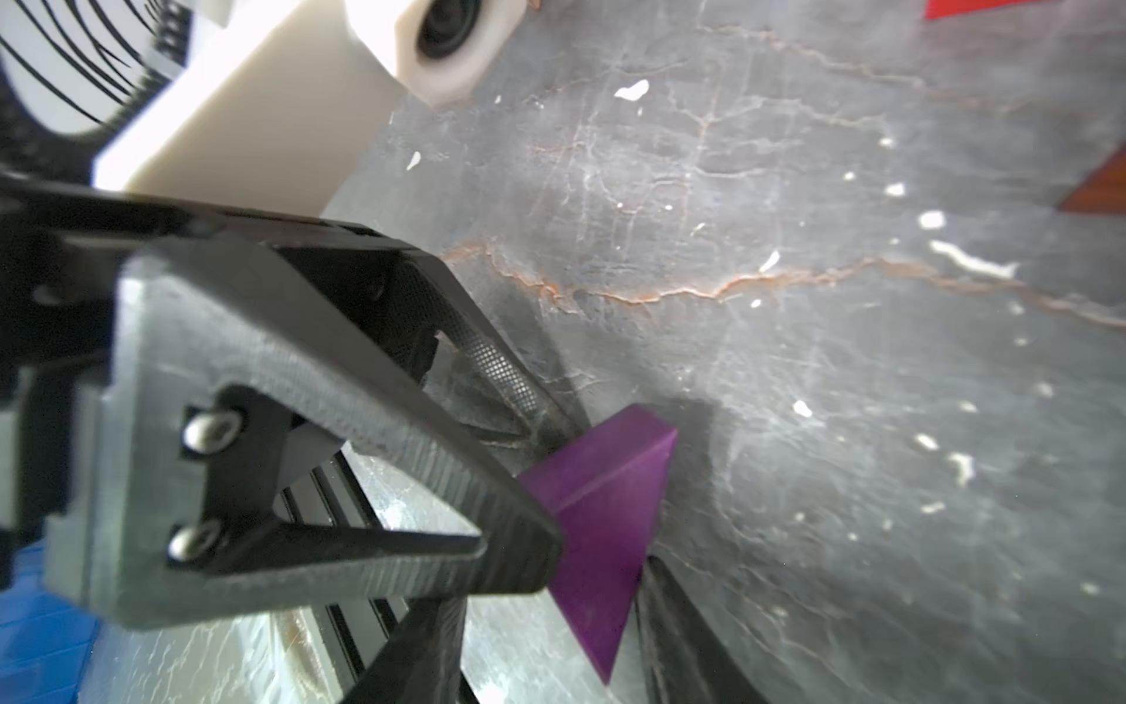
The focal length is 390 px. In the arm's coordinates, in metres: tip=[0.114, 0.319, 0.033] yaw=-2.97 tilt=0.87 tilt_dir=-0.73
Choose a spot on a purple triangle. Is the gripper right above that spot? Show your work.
Purple triangle: pixel (604, 537)
Where the gripper would land: (553, 575)
Error right in the picture ≈ 0.014 m
Error up in the picture ≈ 0.011 m
Picture right, in the arm's axes = (cos(yaw), sin(yaw)) = (cos(-2.97), sin(-2.97)) = (-0.985, -0.171)
Picture up, in the arm's axes = (-sin(yaw), cos(yaw)) = (0.171, -0.985)
Move = error right × picture right + error up × picture up = 0.014 × (-0.985, -0.171) + 0.011 × (0.171, -0.985) = (-0.012, -0.013) m
New position = tip + move = (0.114, 0.319) + (-0.012, -0.013) = (0.102, 0.306) m
Length of the move = √((-0.012)² + (-0.013)²) = 0.018 m
Lined up (within 0.02 m)? 0.018 < 0.02, so yes
